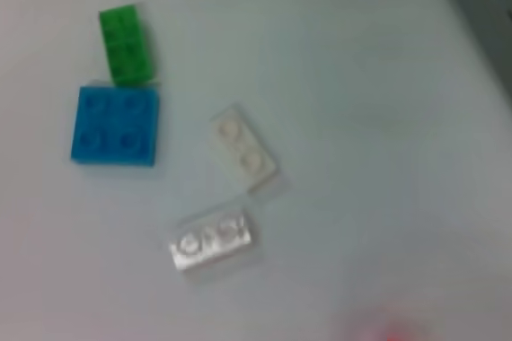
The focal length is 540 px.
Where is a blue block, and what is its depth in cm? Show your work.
Location: (115, 127)
Opposite edges: (75, 124), (156, 127)
Size in the image = √((156 - 75)² + (127 - 124)²) = 81 px
Real size ≈ 3.2 cm
Depth = focal length · real size / size in the image = 540 · 3.2 / 81 = 21.3 cm
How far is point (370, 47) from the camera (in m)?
0.243
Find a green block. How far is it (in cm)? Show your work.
Location: (123, 35)
Opposite edges: (117, 8), (135, 84)
Size in the image = √((135 - 117)² + (84 - 8)²) = 78 px
Real size ≈ 3.4 cm
Depth = focal length · real size / size in the image = 540 · 3.4 / 78 = 23.5 cm
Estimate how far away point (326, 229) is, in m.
0.219
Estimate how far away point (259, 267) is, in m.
0.214
